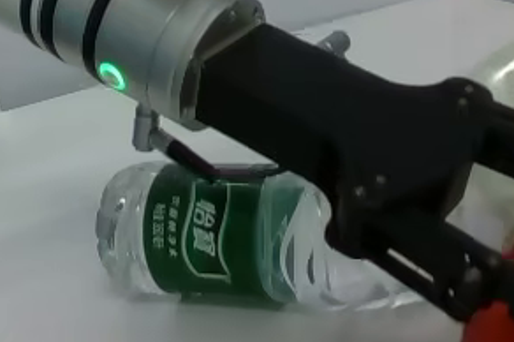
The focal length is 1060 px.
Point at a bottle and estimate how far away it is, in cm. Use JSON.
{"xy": [176, 233], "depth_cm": 46.3}
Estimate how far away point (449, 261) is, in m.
0.323
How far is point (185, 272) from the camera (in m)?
0.462
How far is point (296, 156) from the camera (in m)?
0.365
